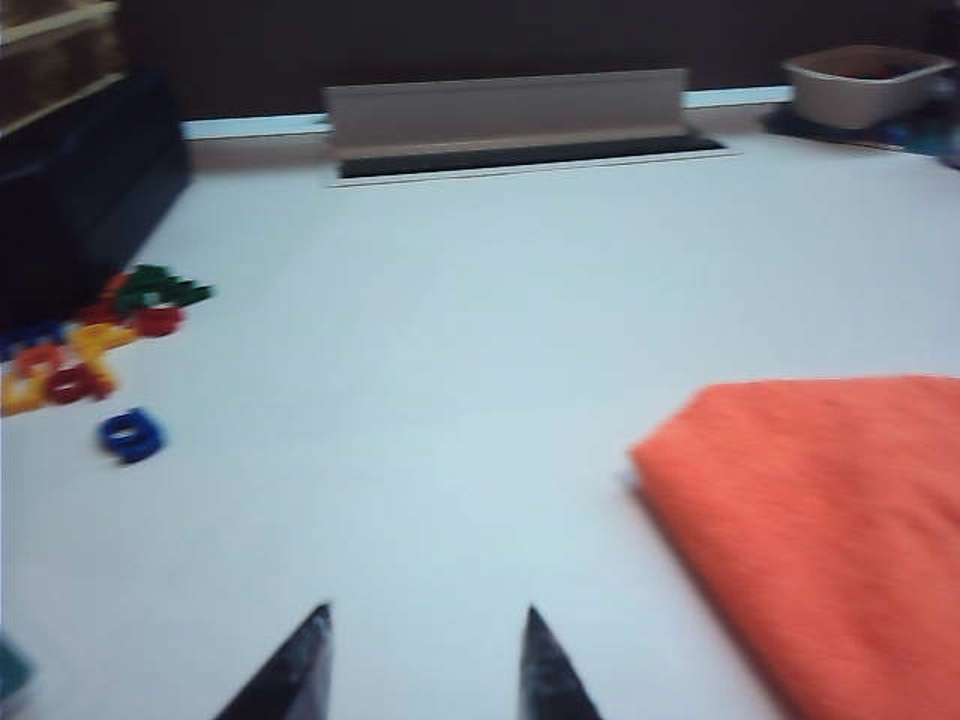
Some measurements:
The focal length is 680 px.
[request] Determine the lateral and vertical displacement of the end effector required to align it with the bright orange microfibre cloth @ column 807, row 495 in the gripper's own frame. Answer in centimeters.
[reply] Move 13.2 cm to the right and 9.8 cm down.
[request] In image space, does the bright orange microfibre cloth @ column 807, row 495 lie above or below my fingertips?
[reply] The bright orange microfibre cloth @ column 807, row 495 appears above the fingertips in the image.
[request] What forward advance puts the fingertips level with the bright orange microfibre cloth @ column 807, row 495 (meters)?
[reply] Something like 0.147 m.
